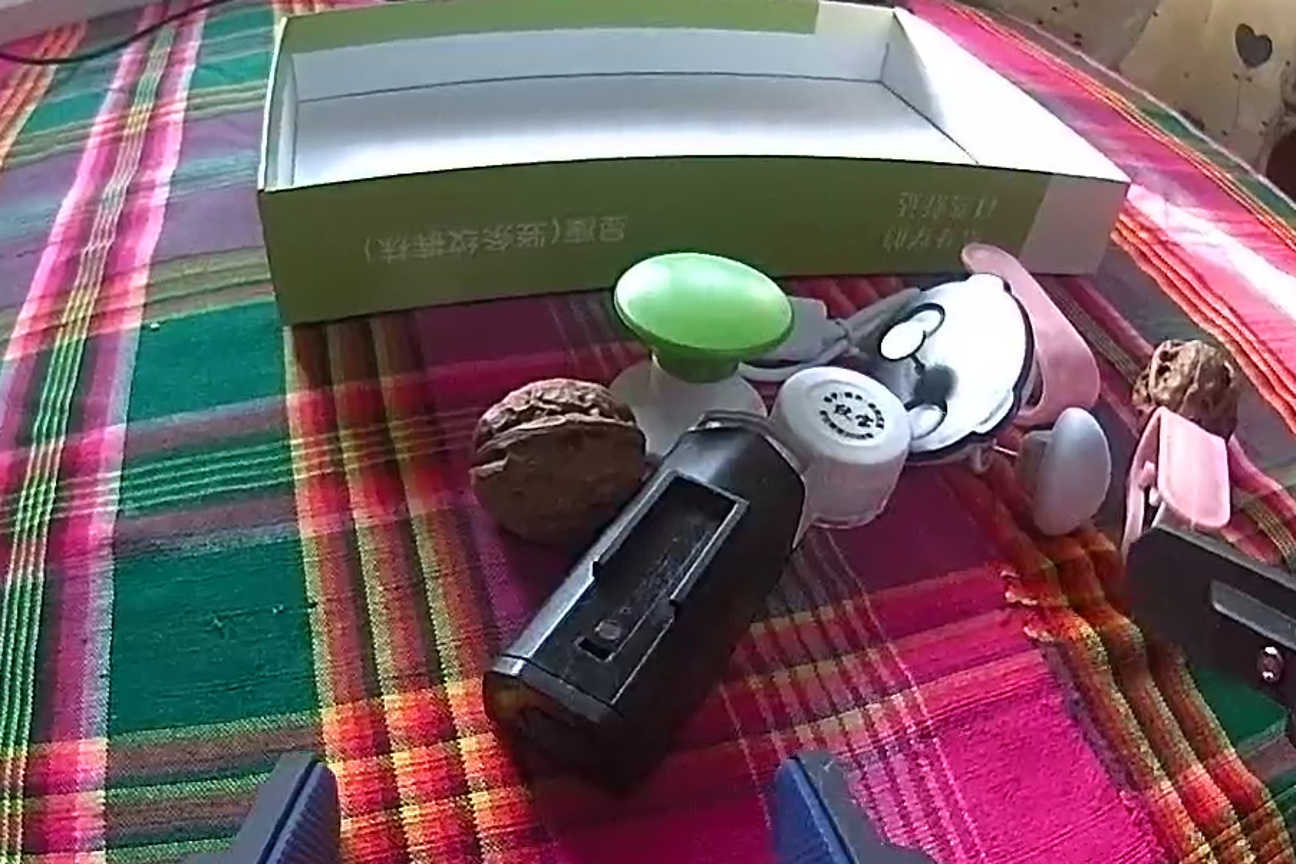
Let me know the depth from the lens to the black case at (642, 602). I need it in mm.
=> 125 mm
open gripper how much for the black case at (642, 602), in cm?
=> 2.7 cm
